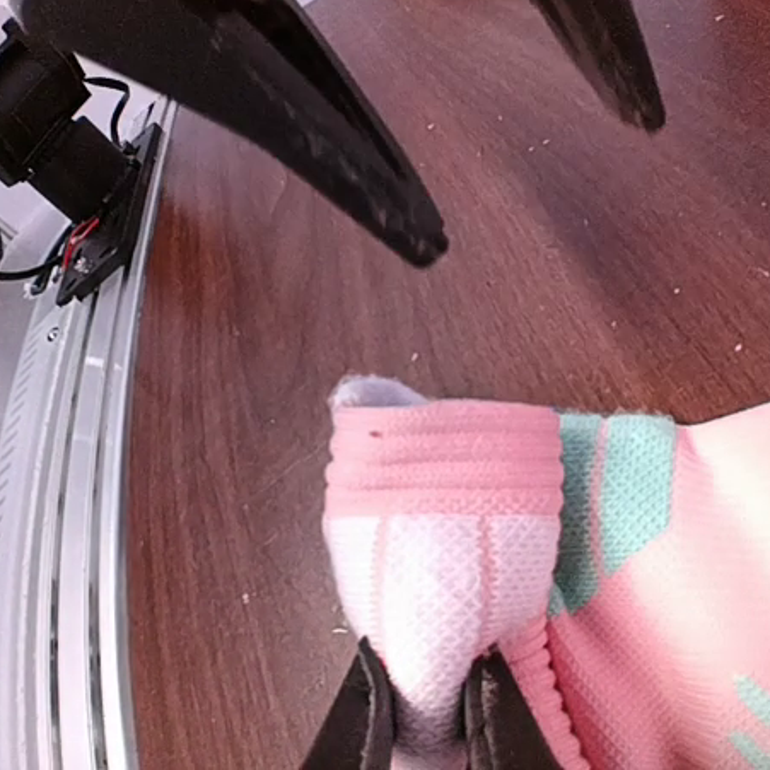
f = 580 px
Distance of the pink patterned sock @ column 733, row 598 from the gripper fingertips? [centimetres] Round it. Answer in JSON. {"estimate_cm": 5}
